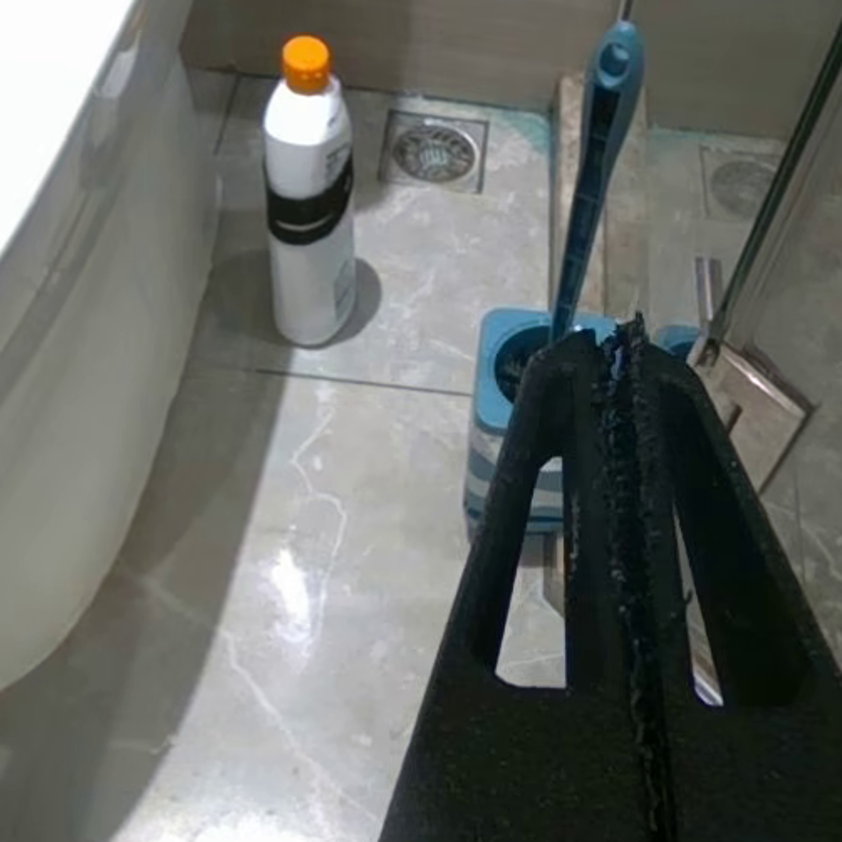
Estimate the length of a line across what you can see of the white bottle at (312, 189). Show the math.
True span ≈ 5.7 cm
Edges: (267, 192), (351, 188)
Span in the image = √((351 - 267)² + (192 - 188)²) = 84 px
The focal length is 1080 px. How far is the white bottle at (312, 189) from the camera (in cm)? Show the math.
Distance = focal length × true span / span in the image = 1080 × 5.7 / 84 = 73.3 cm
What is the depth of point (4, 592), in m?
0.595
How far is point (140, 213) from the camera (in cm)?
70.5
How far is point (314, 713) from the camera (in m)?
0.691
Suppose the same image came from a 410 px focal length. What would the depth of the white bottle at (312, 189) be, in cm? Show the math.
Distance = focal length × true span / span in the image = 410 × 5.7 / 84 = 27.8 cm
